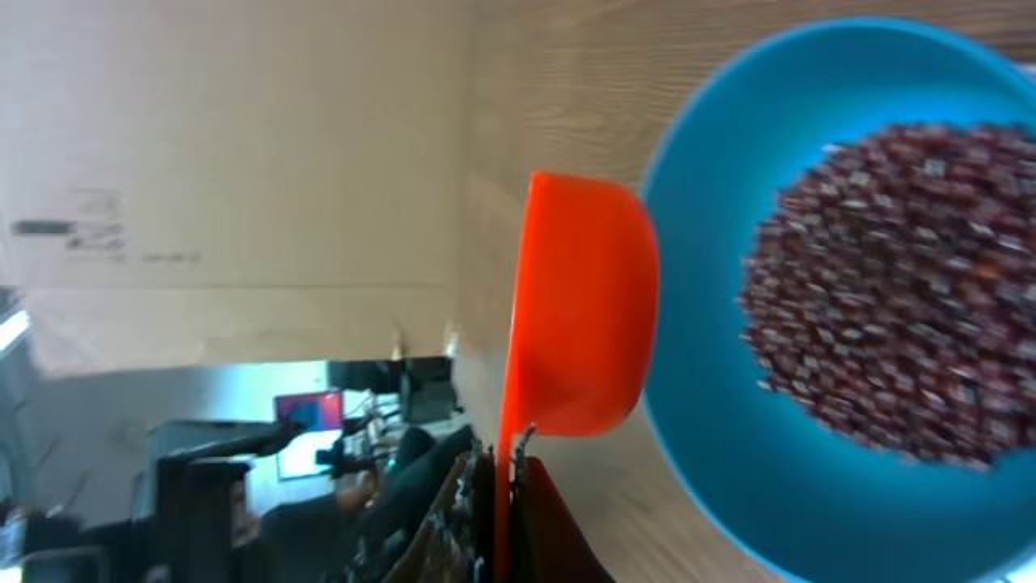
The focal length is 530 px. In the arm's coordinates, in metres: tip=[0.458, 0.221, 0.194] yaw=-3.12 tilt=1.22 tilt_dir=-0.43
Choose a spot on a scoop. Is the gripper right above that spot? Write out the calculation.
Scoop: pixel (585, 318)
Going straight down, the gripper lands at: (1007, 410)
Offset right in the picture: about 0.000 m
Offset up in the picture: about 0.029 m
Picture right, in the arm's axes = (cos(yaw), sin(yaw)) = (cos(-3.12), sin(-3.12)) = (-1.000, -0.022)
Picture up, in the arm's axes = (-sin(yaw), cos(yaw)) = (0.022, -1.000)
Move = offset right * picture right + offset up * picture up = 0.000 * (-1.000, -0.022) + 0.029 * (0.022, -1.000) = (0.001, -0.029) m
New position = tip + move = (0.458, 0.221) + (0.001, -0.029) = (0.459, 0.192) m
Distance to move = sqrt(0.001^2 + (-0.029)^2) = 0.029 m
Lined up (within 0.02 m)? 0.029 >= 0.02, so no
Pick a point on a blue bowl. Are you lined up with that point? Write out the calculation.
Blue bowl: pixel (847, 515)
Going straight down, the gripper lands at: (1007, 410)
Offset right in the picture: about -0.035 m
Offset up in the picture: about -0.043 m
Picture right, in the arm's axes = (cos(yaw), sin(yaw)) = (cos(-3.12), sin(-3.12)) = (-1.000, -0.022)
Picture up, in the arm's axes = (-sin(yaw), cos(yaw)) = (0.022, -1.000)
Move = offset right * picture right + offset up * picture up = -0.035 * (-1.000, -0.022) + (-0.043) * (0.022, -1.000) = (0.034, 0.044) m
New position = tip + move = (0.458, 0.221) + (0.034, 0.044) = (0.492, 0.265) m
Distance to move = sqrt(0.034^2 + 0.044^2) = 0.056 m
Lined up (within 0.02 m)? 0.056 >= 0.02, so no
